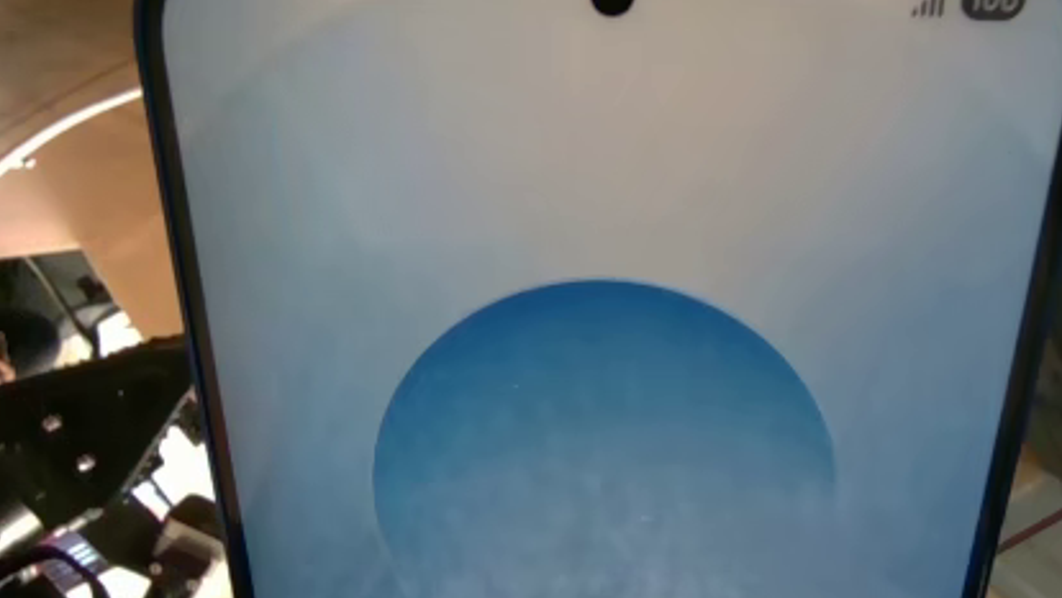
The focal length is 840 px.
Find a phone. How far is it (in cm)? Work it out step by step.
Position in the image: (619, 175)
Endpoints: (198, 372), (1032, 372)
Apparent span = 1032 − 198 = 834 px
Real span ≈ 7.4 cm
Distance from the camera = focal length × real span / apparent span = 840 × 7.4 / 834 = 7.5 cm
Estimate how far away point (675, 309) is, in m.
0.07
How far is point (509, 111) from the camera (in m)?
0.07
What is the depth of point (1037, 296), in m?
0.07
